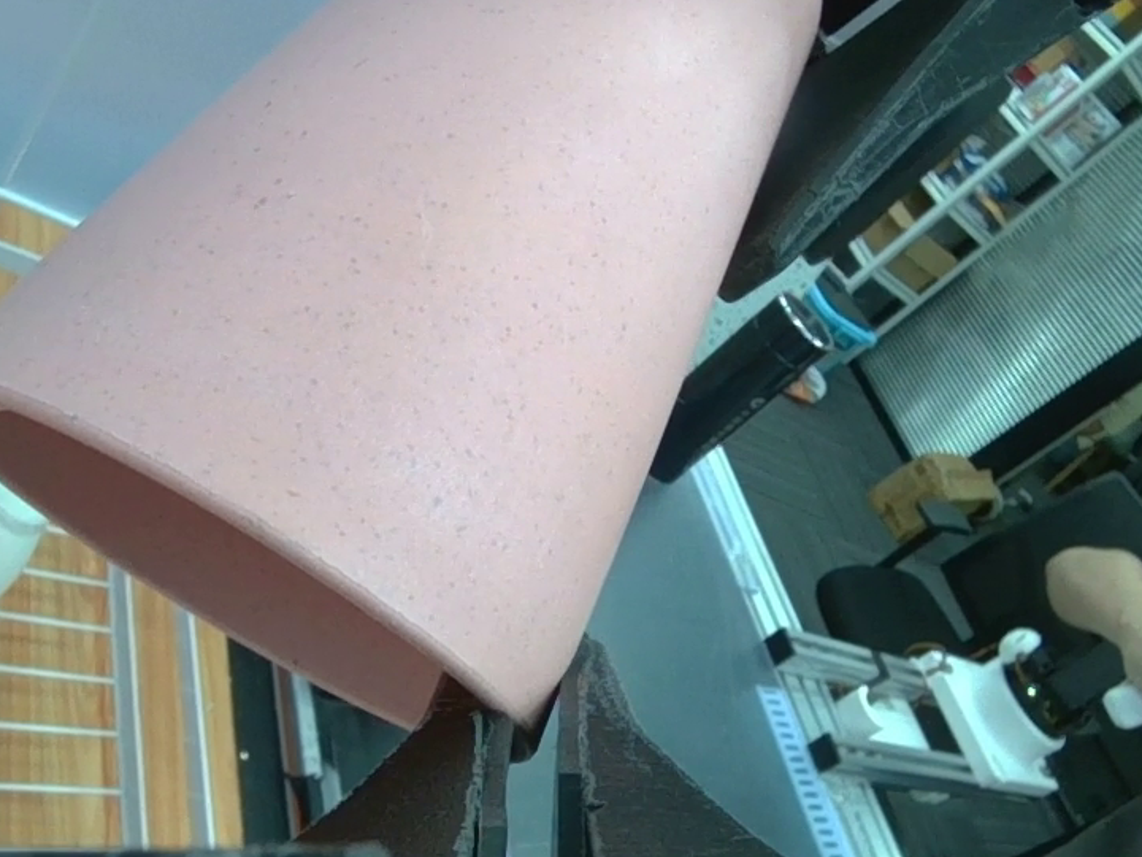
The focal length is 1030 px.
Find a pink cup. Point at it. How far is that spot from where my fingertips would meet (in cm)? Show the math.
Where the fingertips would meet: pixel (534, 665), depth ≈ 14.9 cm
Pink cup: pixel (316, 383), depth ≈ 10.1 cm
Forward = object depth − fingertip depth = 10.1 − 14.9 = -4.8 cm
Right of the fingertips ≈ -2.1 cm
Down from the fingertips ≈ -3.4 cm
Straight-line distance = √(forward² + right² + down²) = √((-4.8)² + (-2.1)² + (-3.4)²) = 6.2 cm
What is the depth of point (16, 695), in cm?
47.3
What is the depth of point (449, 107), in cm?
12.1
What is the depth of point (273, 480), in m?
0.096
